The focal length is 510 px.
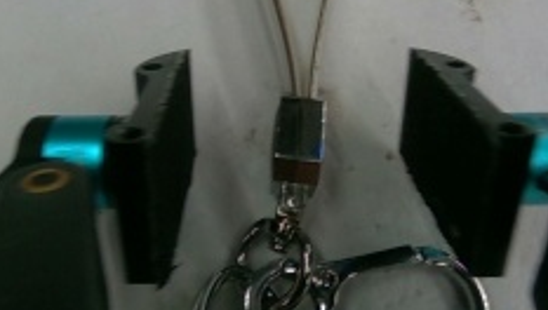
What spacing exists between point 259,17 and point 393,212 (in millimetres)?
55

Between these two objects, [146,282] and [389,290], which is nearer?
[146,282]

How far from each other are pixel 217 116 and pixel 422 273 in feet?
0.171

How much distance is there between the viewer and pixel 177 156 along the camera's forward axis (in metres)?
0.082

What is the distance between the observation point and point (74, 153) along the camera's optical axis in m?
0.069

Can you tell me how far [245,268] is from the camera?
0.098 meters

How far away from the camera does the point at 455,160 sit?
2.92 inches

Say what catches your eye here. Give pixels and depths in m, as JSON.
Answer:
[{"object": "keychain", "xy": [295, 132], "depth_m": 0.090}]

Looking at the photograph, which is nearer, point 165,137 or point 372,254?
point 165,137

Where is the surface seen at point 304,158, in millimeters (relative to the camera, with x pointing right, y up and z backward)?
(5, 0, -87)

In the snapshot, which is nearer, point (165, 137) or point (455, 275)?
point (165, 137)

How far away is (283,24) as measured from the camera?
0.390 feet

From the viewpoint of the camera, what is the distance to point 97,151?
0.069 m

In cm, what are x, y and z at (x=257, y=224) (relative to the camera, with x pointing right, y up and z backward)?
(-0.3, -1.3, -10.1)

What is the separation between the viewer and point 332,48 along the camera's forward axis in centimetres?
11.9

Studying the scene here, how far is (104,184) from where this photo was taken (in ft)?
0.217

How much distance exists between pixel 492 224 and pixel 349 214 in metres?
0.040
